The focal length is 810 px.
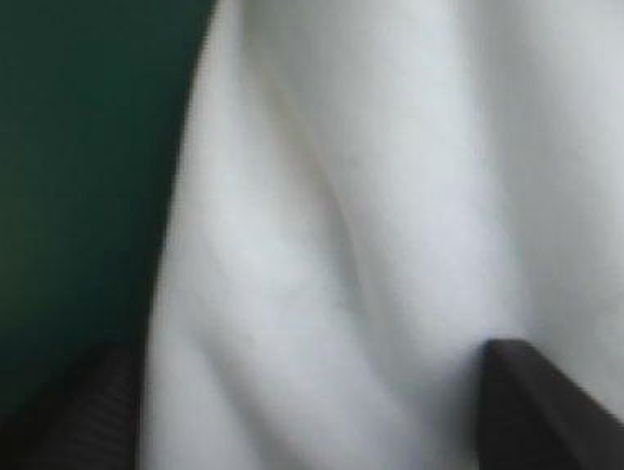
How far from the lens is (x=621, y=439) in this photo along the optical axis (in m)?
0.090

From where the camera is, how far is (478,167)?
12.3 cm

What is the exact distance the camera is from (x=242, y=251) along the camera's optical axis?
120 millimetres

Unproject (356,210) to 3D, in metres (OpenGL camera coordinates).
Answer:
(0.007, 0.004, -0.120)

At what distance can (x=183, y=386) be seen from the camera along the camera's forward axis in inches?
4.76

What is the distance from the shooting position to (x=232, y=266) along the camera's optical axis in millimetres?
120

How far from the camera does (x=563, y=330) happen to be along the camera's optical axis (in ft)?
0.419

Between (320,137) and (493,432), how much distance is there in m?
0.048

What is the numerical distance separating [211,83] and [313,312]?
38 mm

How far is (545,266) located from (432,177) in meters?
0.023

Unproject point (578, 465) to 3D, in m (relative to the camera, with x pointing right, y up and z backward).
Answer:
(0.027, -0.023, -0.086)

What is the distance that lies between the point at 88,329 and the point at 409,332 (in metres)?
0.050

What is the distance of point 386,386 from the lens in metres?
0.125

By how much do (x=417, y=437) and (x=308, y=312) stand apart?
0.026 metres

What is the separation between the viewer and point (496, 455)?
113mm

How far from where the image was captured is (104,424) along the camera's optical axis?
0.336 feet

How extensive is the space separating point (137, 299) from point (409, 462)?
0.160ft

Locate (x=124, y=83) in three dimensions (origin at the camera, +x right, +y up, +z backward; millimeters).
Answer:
(-28, 23, -121)
